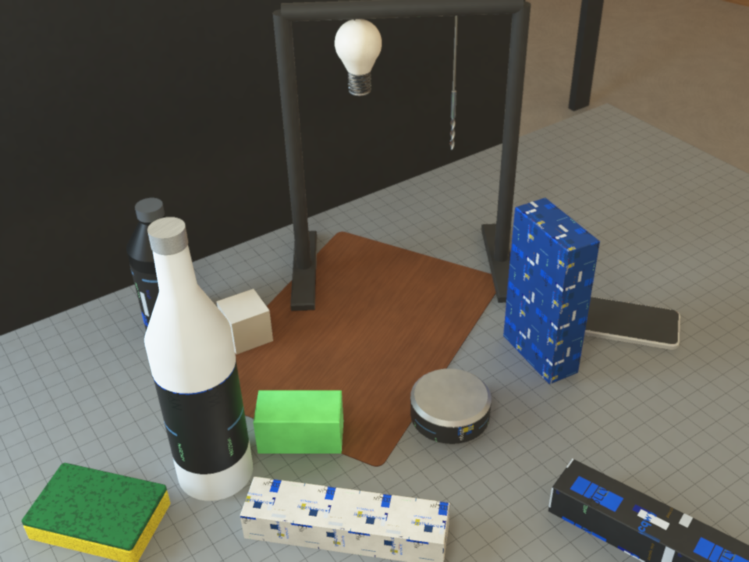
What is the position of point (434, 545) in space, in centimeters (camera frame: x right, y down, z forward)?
(5.4, 23.7, 78.6)

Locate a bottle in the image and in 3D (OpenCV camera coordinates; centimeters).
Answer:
(195,374), at (-15.6, 8.1, 76.4)

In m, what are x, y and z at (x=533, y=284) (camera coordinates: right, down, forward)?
(0.172, 0.004, 0.950)

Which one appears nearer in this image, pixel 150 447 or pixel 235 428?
pixel 235 428

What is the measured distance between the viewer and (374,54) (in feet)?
3.120

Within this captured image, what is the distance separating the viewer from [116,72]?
1.236 metres

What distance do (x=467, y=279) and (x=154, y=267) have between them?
0.397 m

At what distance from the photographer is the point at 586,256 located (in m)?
0.888

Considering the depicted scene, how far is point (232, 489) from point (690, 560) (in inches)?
16.88

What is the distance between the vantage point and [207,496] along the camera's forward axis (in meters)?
0.865

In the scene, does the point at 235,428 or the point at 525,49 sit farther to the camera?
the point at 525,49

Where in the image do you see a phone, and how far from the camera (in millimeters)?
(633, 323), 1051 millimeters

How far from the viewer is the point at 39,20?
1140 millimetres

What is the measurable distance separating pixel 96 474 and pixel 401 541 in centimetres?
30.9

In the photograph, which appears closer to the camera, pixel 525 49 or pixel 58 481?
pixel 58 481

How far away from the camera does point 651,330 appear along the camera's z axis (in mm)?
1040

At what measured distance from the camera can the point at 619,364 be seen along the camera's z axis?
100.8cm

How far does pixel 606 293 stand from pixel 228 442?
0.530 m

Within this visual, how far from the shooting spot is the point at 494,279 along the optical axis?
1118 mm
